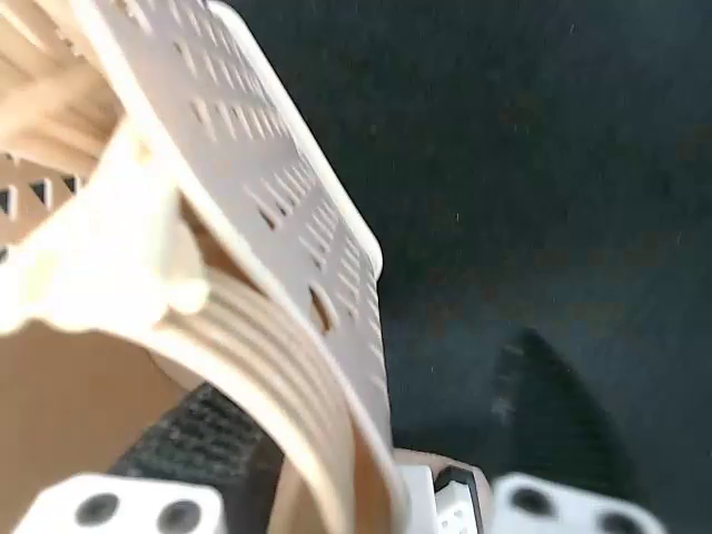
[request] Which sits closer to the camera, the spot at pixel column 686, row 383 or the spot at pixel column 263, row 68, in this frame?
(A) the spot at pixel column 686, row 383 (B) the spot at pixel column 263, row 68
[reply] B
